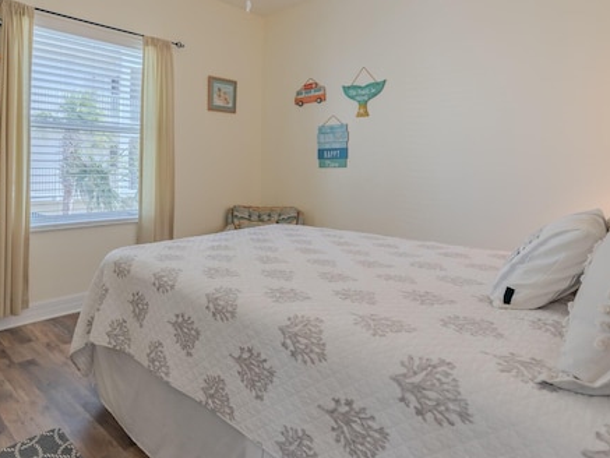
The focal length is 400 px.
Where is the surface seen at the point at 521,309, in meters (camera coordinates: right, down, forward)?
(0.59, 0.22, 1.21)

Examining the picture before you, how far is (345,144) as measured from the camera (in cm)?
352

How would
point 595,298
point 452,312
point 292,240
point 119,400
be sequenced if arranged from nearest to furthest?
1. point 595,298
2. point 452,312
3. point 119,400
4. point 292,240

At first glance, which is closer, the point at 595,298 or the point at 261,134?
the point at 595,298

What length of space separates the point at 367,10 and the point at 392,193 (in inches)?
60.0

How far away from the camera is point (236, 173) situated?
13.0 ft

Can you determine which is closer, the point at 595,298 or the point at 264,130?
the point at 595,298

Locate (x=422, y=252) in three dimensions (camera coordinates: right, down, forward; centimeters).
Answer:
(54, 10, 198)

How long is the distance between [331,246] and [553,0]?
2.07 m

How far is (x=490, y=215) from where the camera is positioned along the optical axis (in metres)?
2.89

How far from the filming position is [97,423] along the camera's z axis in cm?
167

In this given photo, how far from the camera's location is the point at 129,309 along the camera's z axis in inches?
58.9

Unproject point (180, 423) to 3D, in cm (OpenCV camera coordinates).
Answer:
(-43, 67, 138)

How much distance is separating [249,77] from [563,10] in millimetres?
2559

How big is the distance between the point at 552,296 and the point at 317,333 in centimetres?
67

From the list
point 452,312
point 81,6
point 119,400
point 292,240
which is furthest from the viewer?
point 81,6

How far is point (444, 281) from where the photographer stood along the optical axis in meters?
1.49

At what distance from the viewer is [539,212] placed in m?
2.71

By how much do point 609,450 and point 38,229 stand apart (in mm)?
3071

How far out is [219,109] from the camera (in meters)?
3.70

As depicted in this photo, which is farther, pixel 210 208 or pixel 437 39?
pixel 210 208

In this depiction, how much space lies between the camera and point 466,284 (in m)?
1.47

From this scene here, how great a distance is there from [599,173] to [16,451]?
10.5 feet
